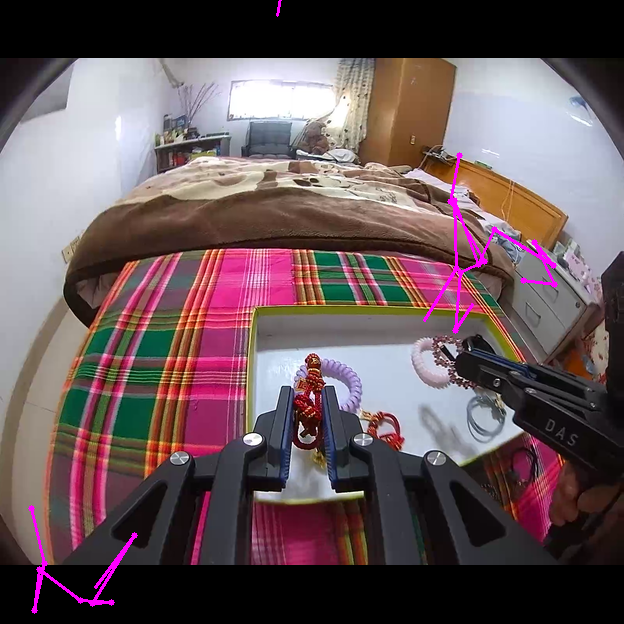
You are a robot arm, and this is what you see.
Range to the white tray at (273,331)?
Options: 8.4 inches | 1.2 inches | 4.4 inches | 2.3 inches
8.4 inches
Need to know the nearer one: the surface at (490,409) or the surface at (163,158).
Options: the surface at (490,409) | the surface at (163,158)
the surface at (490,409)
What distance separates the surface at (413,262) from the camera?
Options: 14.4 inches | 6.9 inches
14.4 inches
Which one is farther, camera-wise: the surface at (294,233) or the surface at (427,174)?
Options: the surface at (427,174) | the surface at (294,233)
the surface at (427,174)
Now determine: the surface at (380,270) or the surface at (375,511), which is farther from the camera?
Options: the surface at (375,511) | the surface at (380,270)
the surface at (380,270)
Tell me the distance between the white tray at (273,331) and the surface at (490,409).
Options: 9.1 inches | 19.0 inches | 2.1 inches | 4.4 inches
9.1 inches
